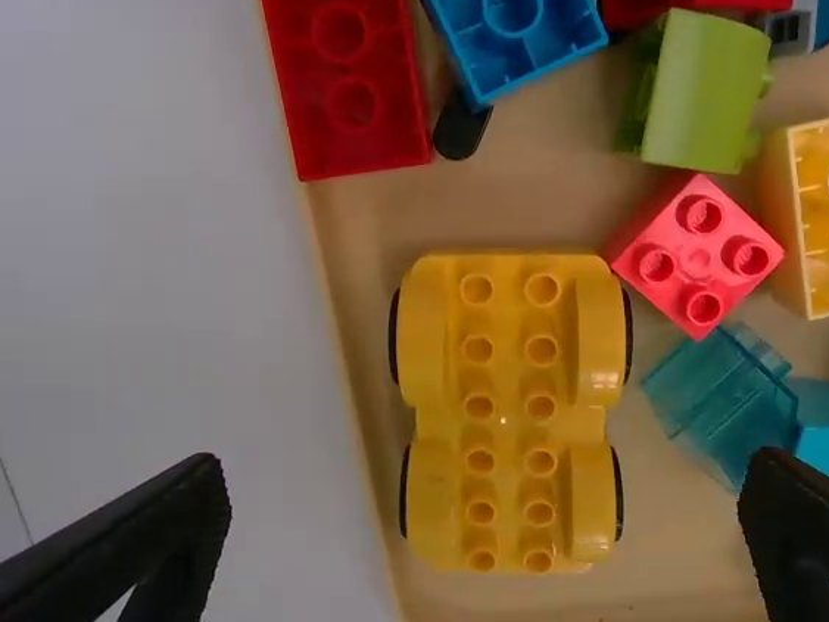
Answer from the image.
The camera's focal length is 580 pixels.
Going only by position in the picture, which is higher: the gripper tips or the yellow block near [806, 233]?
The yellow block near [806, 233].
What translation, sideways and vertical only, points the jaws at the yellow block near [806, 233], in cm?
8.3 centimetres to the right / 1.7 centimetres up.
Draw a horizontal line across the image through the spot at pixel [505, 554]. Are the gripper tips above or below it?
Above.
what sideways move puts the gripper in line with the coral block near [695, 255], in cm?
5.4 centimetres to the right.
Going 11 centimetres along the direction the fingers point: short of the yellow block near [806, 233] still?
No.
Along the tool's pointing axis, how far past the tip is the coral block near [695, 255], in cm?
6.4 centimetres.
